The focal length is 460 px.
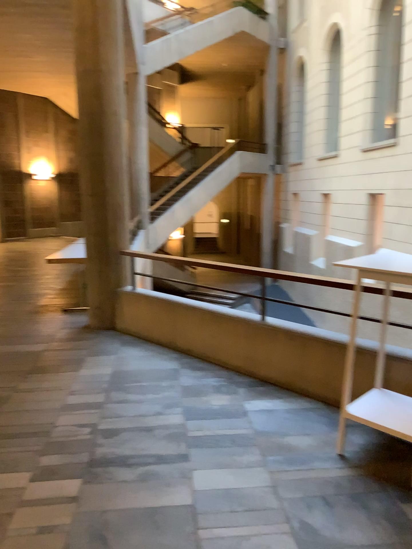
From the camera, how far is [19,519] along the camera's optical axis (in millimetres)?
2221

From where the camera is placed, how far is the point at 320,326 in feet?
11.6

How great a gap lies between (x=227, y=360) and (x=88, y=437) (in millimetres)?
1494

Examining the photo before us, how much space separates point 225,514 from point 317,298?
1807mm

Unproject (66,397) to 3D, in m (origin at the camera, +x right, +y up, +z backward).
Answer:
(-1.07, -0.99, -3.51)

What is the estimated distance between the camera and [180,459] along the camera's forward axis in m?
2.69

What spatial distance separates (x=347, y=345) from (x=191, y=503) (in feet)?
4.04

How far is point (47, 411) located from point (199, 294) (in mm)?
1886

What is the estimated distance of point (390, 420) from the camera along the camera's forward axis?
8.48 ft

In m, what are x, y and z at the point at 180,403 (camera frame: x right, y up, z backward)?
(-0.19, -1.01, -3.40)

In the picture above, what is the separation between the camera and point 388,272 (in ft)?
7.94

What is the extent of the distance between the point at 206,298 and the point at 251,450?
1.92m

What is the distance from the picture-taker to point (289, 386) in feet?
12.0

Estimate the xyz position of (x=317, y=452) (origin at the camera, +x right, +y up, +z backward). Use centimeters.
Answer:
(68, -112, -277)

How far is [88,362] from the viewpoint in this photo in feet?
13.8

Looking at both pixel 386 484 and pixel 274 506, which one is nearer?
pixel 274 506

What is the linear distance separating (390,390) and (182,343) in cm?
200

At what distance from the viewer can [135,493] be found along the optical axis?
2.39 m

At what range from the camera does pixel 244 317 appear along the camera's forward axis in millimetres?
3891
